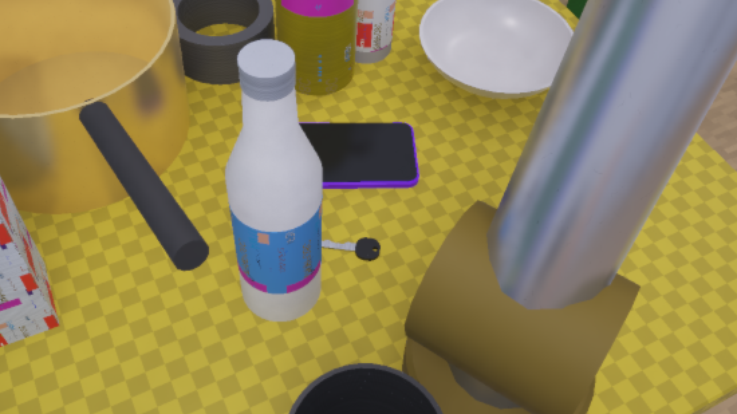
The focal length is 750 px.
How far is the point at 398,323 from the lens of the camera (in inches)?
22.14

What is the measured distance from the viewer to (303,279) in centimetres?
52.2

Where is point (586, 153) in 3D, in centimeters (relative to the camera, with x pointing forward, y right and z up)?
(36.7, 10.6, 2.6)

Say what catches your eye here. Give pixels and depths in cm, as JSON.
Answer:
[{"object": "pot", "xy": [64, 58], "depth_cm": 70.6}, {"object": "bowl", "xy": [495, 42], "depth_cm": 75.4}]

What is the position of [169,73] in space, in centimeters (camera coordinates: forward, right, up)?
(58.2, -15.5, 10.5)

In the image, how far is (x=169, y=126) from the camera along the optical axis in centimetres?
61.3

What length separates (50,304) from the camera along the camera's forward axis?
53.1 cm

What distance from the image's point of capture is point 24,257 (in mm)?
483

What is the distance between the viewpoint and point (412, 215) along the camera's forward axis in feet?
2.044

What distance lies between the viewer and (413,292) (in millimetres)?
579

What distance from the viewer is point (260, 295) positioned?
0.532 meters
